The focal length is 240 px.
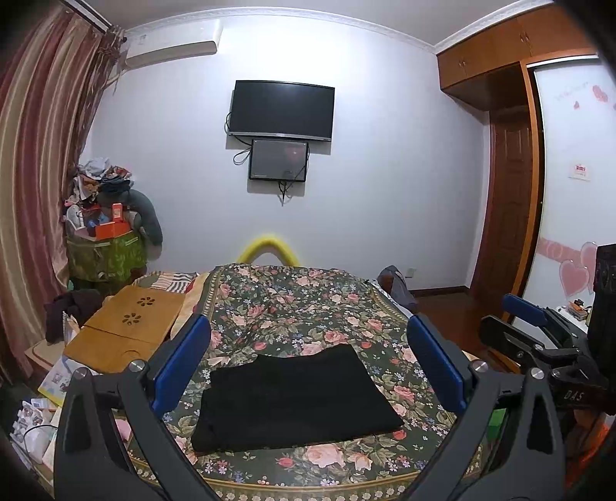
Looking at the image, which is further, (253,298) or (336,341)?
(253,298)

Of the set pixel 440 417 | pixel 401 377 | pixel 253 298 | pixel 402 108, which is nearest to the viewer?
pixel 440 417

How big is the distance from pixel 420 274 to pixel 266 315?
1791 millimetres

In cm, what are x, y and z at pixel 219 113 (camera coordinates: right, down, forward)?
(-64.7, -97.9, 141.7)

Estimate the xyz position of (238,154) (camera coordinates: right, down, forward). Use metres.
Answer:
(-0.499, -0.670, 1.533)

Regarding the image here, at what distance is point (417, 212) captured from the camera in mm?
1894

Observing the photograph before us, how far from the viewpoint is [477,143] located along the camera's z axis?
1825 millimetres

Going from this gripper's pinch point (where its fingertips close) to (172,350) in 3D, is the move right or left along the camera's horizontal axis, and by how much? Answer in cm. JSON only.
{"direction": "left", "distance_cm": 5.9}

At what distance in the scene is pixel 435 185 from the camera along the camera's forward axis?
185.7cm

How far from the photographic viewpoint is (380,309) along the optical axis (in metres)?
0.85

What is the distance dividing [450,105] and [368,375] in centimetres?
240.8

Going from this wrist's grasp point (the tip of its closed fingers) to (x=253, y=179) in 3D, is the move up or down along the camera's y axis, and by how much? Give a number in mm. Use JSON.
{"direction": "up", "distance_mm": 515}

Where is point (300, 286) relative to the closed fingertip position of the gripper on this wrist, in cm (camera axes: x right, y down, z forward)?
(-3.4, 12.3, 86.0)

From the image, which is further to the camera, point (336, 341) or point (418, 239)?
point (418, 239)

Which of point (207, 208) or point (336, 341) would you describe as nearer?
point (336, 341)

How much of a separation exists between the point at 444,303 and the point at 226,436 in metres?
2.32

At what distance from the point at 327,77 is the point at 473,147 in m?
1.61

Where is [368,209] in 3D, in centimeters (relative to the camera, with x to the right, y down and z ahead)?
(46.5, -30.8, 180.6)

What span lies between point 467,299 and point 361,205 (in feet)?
5.24

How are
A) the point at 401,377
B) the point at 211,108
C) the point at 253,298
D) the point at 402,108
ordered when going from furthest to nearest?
1. the point at 402,108
2. the point at 211,108
3. the point at 253,298
4. the point at 401,377

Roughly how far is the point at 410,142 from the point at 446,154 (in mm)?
429

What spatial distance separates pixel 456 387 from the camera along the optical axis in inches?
2.54

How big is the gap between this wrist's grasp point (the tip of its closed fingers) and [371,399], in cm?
34.1

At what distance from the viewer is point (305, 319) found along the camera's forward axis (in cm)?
64.5

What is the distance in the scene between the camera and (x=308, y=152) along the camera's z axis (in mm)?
1602

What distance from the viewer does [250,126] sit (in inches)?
56.11

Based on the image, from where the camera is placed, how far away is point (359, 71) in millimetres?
1477
